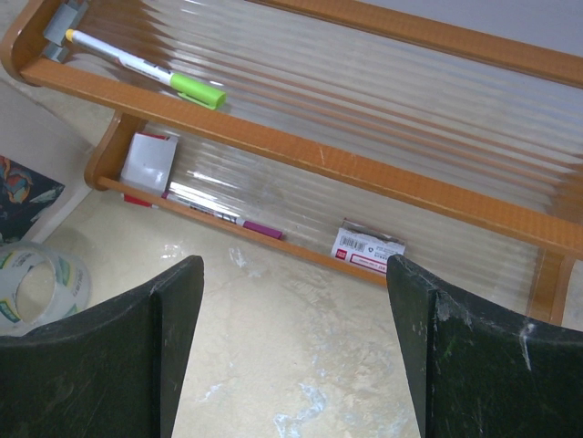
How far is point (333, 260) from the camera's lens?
352 mm

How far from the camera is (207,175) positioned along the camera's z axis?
0.415 metres

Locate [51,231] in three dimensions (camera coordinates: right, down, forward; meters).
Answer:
(-0.281, 0.009, 0.404)

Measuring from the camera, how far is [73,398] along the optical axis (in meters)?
0.064

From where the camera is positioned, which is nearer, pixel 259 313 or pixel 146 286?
pixel 146 286

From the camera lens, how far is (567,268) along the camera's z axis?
0.328 meters

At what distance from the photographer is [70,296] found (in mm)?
352

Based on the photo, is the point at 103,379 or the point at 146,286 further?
the point at 146,286

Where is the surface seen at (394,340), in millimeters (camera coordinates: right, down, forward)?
(97, 117, 357)

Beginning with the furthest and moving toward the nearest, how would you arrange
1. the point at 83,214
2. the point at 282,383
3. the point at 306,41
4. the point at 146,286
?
the point at 306,41 > the point at 83,214 > the point at 282,383 > the point at 146,286

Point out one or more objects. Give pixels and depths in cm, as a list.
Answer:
- small packet (368,249): 36.2 cm
- white box (148,161): 40.5 cm
- marker (146,73): 26.3 cm

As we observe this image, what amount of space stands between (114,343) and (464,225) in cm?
37.9

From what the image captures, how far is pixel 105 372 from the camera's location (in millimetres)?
74

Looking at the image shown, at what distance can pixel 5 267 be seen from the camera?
36.3 centimetres

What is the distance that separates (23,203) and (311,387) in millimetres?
341

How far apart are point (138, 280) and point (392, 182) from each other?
294mm

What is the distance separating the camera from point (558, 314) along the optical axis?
318 mm

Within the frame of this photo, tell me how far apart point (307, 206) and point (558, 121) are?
30.7 cm
